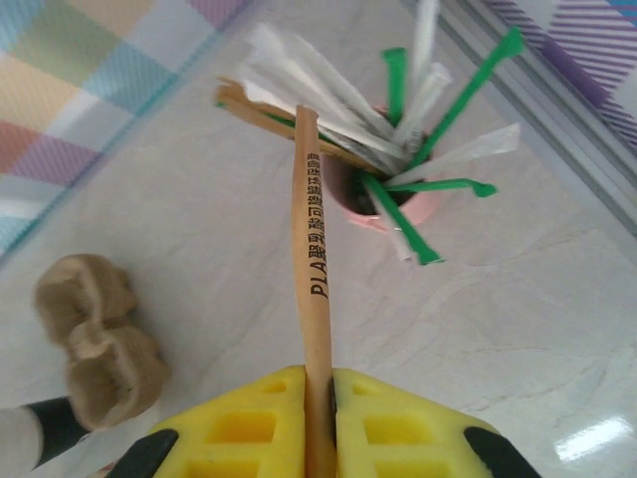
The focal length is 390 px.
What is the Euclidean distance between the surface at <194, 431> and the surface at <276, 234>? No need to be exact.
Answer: 41 centimetres
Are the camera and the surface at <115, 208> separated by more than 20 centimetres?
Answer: Yes
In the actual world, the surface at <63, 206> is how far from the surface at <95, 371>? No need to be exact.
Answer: 29 centimetres
